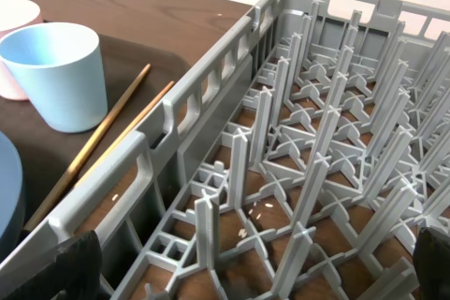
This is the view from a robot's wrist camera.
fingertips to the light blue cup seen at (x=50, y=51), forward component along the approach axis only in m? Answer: 0.22 metres
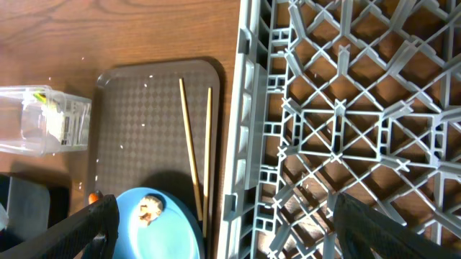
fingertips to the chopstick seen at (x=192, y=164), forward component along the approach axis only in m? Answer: 0.25 metres
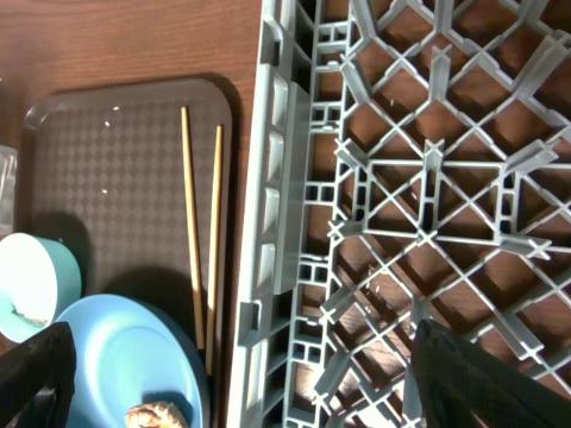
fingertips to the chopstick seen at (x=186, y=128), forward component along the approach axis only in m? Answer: 0.31 metres
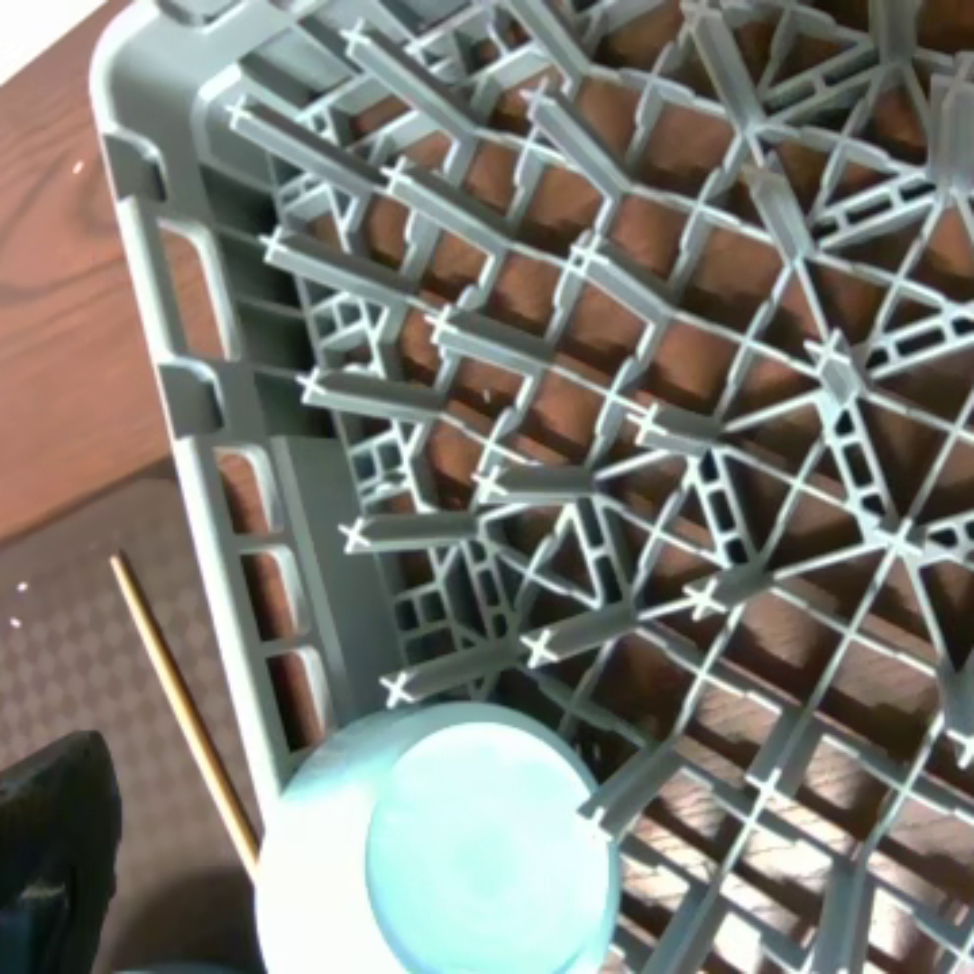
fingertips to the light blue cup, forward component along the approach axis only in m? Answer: 0.12 metres
